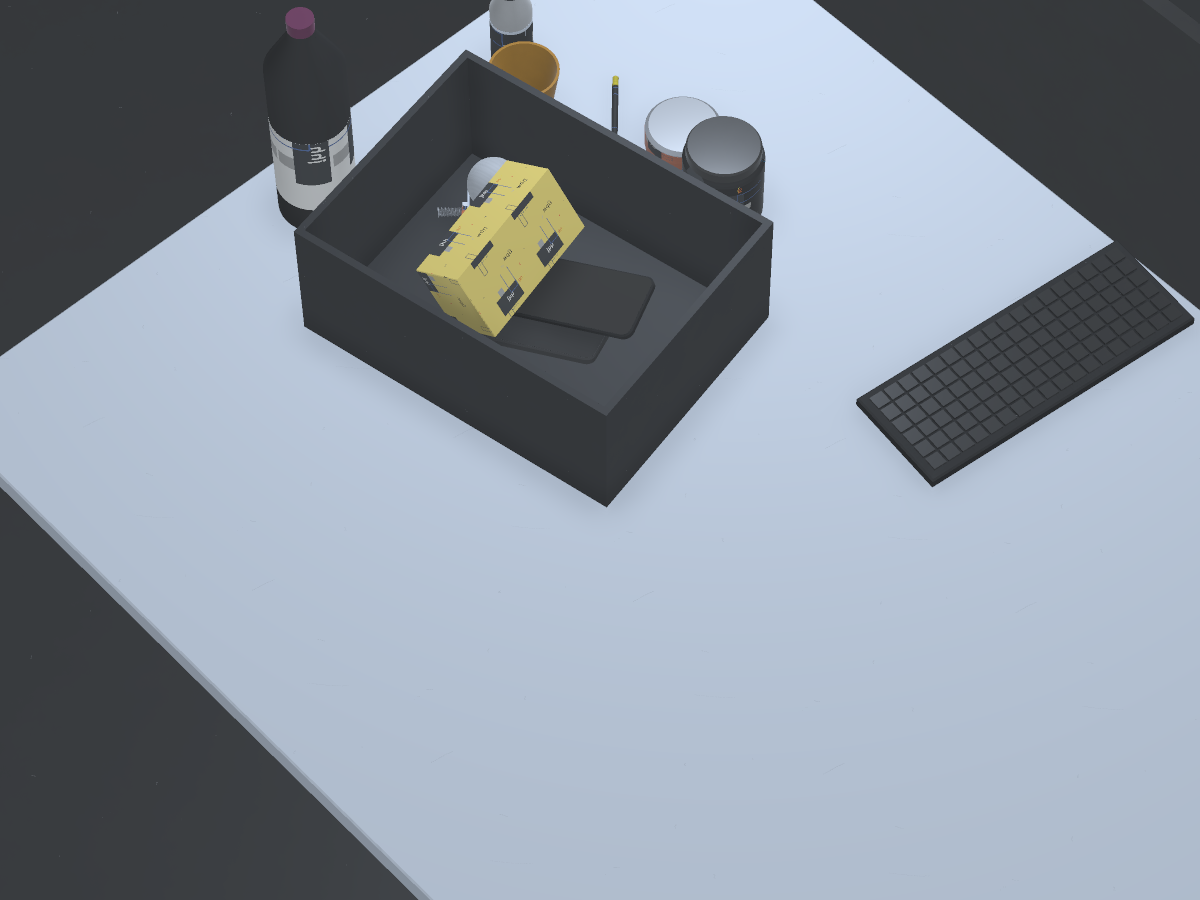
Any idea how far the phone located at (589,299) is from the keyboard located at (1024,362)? 1.6 ft.
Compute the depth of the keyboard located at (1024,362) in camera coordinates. 14.2 ft.
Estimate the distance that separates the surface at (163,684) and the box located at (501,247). 3.7 ft.
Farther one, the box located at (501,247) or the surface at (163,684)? The surface at (163,684).
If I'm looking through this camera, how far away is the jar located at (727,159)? 14.3 ft.
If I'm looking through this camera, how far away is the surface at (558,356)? 13.8 ft.
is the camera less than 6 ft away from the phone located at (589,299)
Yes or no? No.
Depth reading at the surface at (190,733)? 16.6 ft.
